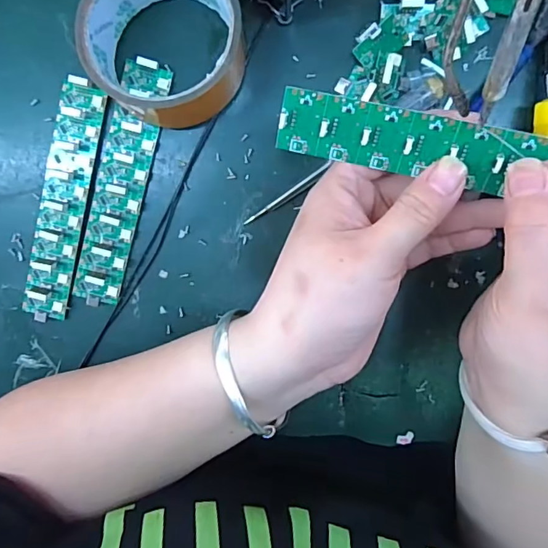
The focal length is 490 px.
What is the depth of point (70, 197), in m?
0.317
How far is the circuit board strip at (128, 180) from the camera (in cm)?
31.6
